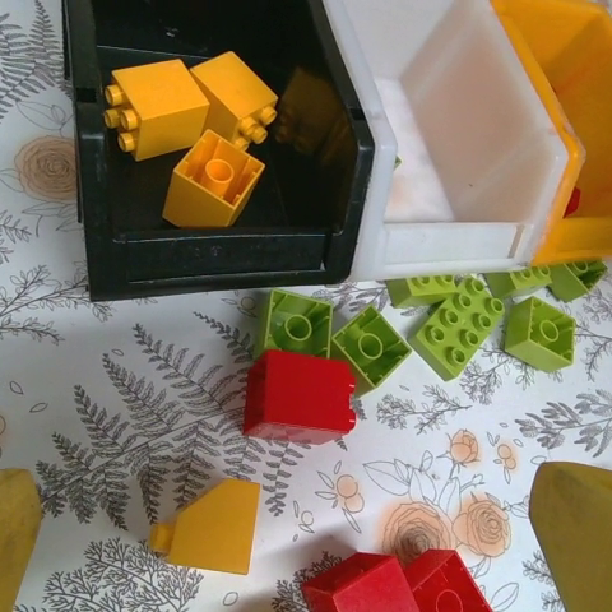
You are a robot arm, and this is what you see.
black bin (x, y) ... x=221, y=249
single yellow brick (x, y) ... x=213, y=525
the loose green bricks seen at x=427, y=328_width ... 32 mm.
